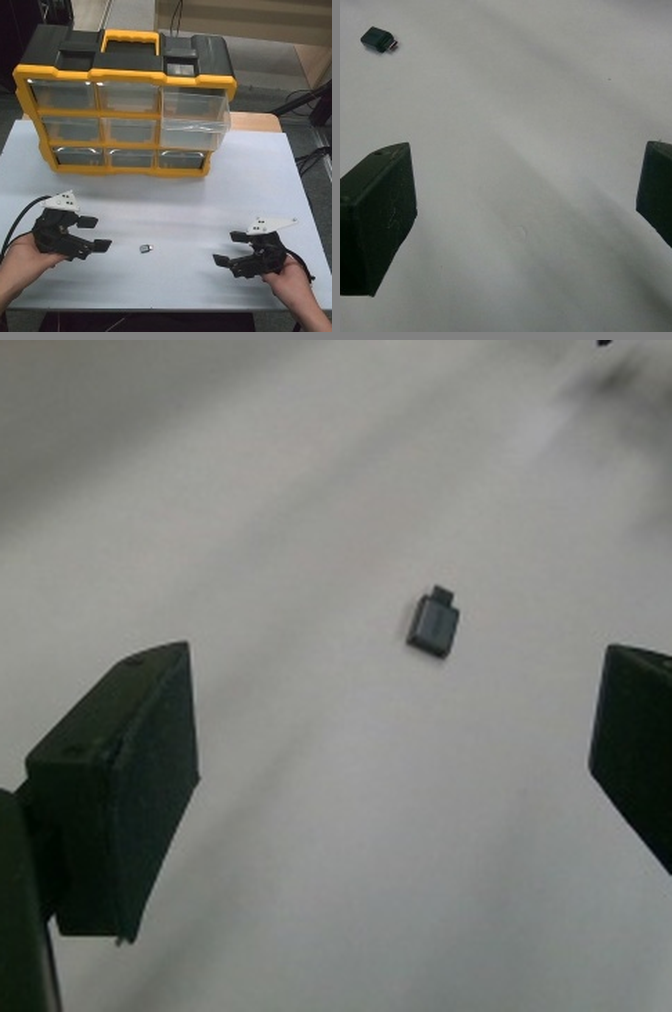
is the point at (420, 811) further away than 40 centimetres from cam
No
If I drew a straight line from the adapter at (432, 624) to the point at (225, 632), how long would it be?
I get 6.9 centimetres.
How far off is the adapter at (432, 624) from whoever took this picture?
Depth: 20.4 centimetres.
